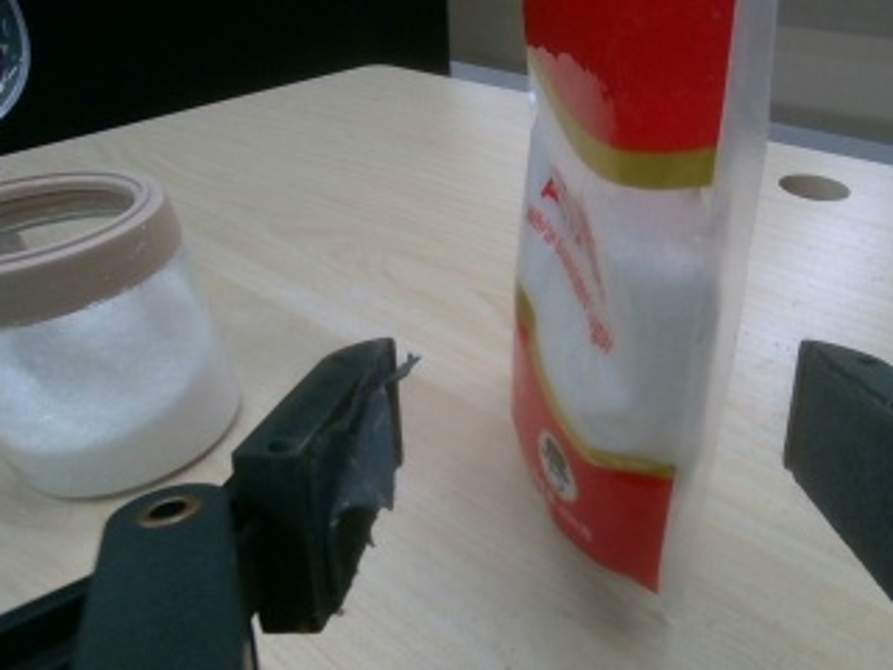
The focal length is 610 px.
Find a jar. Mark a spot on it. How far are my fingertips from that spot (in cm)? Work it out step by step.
Where the fingertips would meet: pixel (585, 370), depth ≈ 11.2 cm
Jar: pixel (93, 375), depth ≈ 19.0 cm
Ahead = object depth − fingertip depth = 19.0 − 11.2 = 7.8 cm
Right of the fingertips ≈ -14.9 cm
Down from the fingertips ≈ 0.6 cm
Distance = √(ahead² + right² + down²) = √(7.8² + (-14.9)² + 0.6²) = 16.8 cm
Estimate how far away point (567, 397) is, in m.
0.161
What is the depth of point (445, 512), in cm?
21.2
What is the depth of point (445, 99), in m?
0.611
